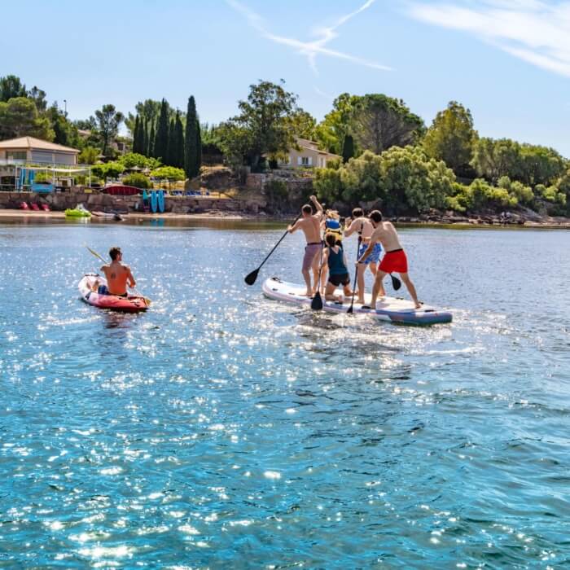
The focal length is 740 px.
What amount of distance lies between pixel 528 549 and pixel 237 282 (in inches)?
798

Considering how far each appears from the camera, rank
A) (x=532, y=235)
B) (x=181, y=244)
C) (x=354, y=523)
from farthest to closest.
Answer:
1. (x=532, y=235)
2. (x=181, y=244)
3. (x=354, y=523)

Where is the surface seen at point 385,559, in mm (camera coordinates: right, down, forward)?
(924, 2518, 6797)

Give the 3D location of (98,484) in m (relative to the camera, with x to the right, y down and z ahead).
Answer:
(-2.08, 2.21, 8.23)

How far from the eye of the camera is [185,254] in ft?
126

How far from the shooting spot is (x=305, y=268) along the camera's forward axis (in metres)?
19.9

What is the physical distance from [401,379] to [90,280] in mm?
11730

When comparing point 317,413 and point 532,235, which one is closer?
point 317,413

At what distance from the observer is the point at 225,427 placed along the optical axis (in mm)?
10070

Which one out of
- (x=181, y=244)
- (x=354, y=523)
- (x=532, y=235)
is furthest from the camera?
(x=532, y=235)

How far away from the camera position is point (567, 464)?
8.95 meters

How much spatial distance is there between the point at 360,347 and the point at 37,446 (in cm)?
749

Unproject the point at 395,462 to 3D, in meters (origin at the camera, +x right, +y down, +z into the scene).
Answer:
(1.35, 2.17, 9.05)

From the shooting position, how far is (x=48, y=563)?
6.60 m

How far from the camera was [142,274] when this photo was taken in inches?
1136

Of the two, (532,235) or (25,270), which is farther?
(532,235)

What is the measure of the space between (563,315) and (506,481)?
524 inches

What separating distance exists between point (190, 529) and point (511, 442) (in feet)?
15.1

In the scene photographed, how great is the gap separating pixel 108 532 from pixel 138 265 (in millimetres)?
25768

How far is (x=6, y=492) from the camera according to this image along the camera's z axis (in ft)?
26.1

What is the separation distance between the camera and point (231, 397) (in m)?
11.5

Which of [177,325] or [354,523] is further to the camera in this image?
[177,325]

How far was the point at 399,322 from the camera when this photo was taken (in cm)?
1738
